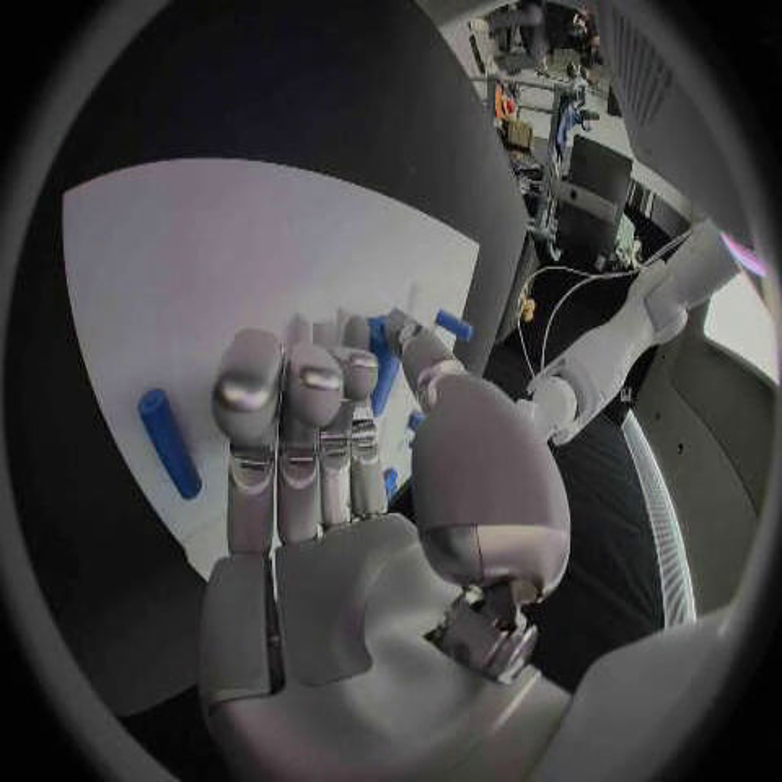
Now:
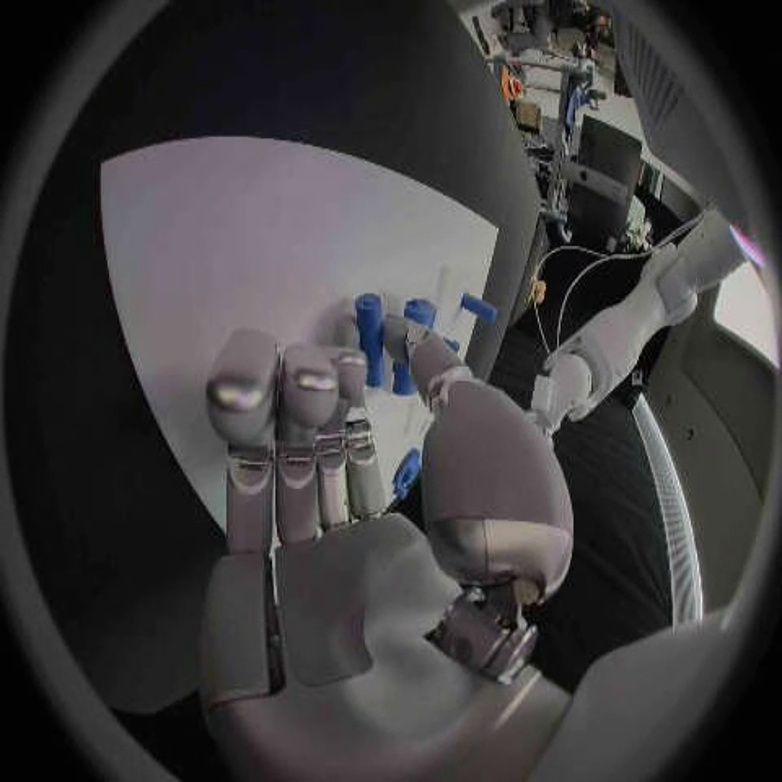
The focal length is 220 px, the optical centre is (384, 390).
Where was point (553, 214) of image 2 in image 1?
[542, 233]
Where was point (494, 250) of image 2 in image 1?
[475, 267]
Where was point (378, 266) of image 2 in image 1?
[340, 284]
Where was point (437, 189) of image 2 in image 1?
[409, 204]
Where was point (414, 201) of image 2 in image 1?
[381, 216]
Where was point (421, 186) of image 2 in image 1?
[389, 200]
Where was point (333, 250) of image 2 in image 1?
[288, 268]
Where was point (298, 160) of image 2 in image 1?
[250, 176]
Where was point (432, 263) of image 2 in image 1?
[403, 280]
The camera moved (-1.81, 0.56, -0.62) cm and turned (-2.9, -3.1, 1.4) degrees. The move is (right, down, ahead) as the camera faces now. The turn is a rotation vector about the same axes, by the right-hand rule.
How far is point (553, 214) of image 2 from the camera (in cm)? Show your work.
In image 1: (542, 233)
Lens distortion: too large to triangulate
Depth ≈ 74.7 cm
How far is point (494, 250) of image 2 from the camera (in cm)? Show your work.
In image 1: (475, 267)
Lens distortion: too large to triangulate
Depth ≈ 28.4 cm
